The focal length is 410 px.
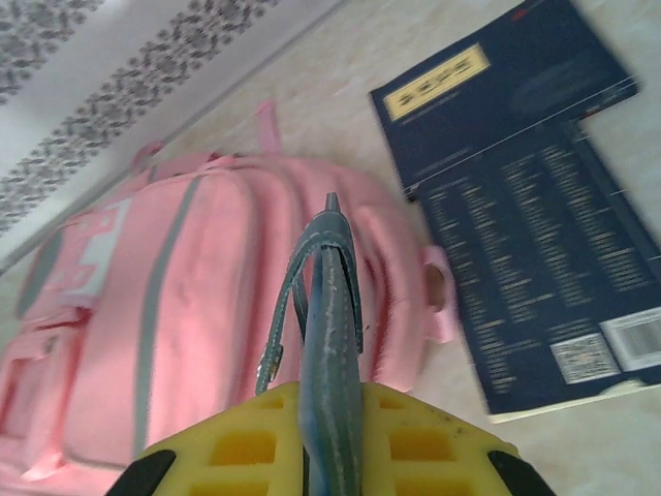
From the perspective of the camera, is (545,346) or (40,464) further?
(40,464)

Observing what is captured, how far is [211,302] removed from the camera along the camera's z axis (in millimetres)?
256

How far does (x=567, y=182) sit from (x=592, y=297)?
0.275ft

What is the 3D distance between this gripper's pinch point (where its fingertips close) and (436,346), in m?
0.225

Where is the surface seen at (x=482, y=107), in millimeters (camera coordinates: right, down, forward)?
(129, -122, 342)

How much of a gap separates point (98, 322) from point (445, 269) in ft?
0.878

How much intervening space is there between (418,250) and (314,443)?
9.68 inches

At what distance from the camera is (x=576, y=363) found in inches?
9.34

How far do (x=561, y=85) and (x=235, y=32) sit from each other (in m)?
0.426

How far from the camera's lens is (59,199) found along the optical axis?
2.389ft

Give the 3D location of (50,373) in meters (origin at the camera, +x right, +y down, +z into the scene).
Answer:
(-0.223, 0.096, 0.319)

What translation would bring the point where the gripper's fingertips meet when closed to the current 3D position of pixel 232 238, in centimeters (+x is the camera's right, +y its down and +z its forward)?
(-6.7, -4.5, 18.1)

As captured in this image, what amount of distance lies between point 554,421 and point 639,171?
0.175 m

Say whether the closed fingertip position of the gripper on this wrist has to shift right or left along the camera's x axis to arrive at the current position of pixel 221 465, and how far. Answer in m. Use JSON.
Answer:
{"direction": "left", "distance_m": 0.017}

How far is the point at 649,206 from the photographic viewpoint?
0.260 m

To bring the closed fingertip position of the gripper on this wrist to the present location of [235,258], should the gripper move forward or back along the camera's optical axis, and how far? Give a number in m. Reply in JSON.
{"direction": "forward", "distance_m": 0.175}

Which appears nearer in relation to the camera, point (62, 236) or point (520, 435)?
point (520, 435)

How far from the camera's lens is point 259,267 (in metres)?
0.275

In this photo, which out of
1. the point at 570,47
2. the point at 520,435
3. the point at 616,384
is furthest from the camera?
the point at 570,47

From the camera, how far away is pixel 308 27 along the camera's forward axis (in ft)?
1.772

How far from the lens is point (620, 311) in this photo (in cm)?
23.9

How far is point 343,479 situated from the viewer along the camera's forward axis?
0.060m

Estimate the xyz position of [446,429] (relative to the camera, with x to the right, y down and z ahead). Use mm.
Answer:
(20, 31, 70)

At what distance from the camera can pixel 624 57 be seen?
0.303 m

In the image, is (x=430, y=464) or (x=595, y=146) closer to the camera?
(x=430, y=464)

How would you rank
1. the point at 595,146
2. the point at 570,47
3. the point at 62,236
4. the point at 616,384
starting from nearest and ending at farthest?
the point at 616,384
the point at 595,146
the point at 570,47
the point at 62,236

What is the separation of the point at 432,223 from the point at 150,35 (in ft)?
1.527
